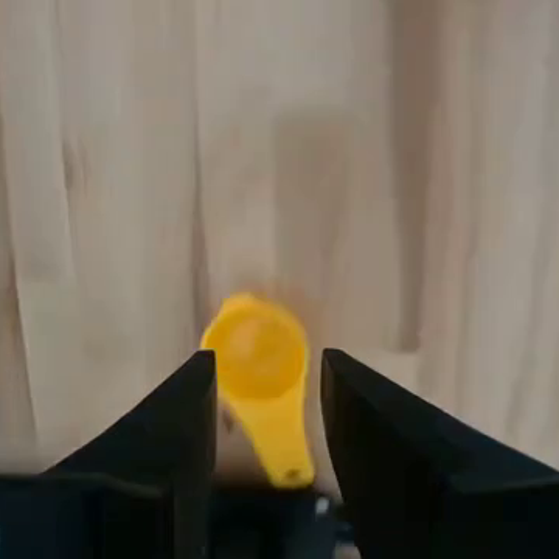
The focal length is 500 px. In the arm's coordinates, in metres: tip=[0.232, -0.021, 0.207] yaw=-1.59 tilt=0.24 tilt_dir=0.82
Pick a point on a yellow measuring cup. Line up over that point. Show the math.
Yellow measuring cup: at (255, 334)
Going straight down, the gripper lands at: (305, 246)
Gap right in the image ≈ -0.029 m
Gap up in the image ≈ -0.053 m
Image right, in the arm's axes = (cos(yaw), sin(yaw)) = (cos(-1.59), sin(-1.59)) = (-0.019, -1.000)
Image up, in the arm's axes = (-sin(yaw), cos(yaw)) = (1.000, -0.019)
Move = gap right * image right + gap up * image up = -0.029 * (-0.019, -1.000) + (-0.053) * (1.000, -0.019) = (-0.052, 0.030) m
Target = tip + move = (0.232, -0.021) + (-0.052, 0.030) = (0.180, 0.009) m
Length of the move = sqrt((-0.052)^2 + 0.030^2) = 0.060 m
Lined up before the move (within 0.02 m)? 0.060 >= 0.02, so no
